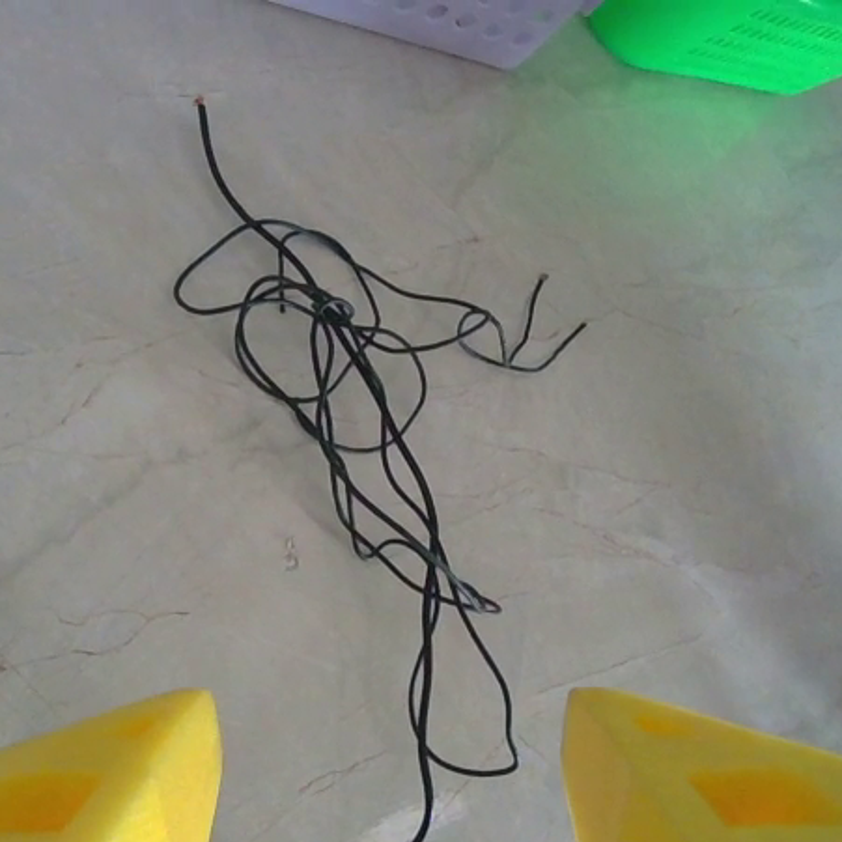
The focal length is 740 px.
> Okay so which is closer to the fingers, the white basket seen at (497, 32) or the green basket seen at (766, 45)?
the white basket
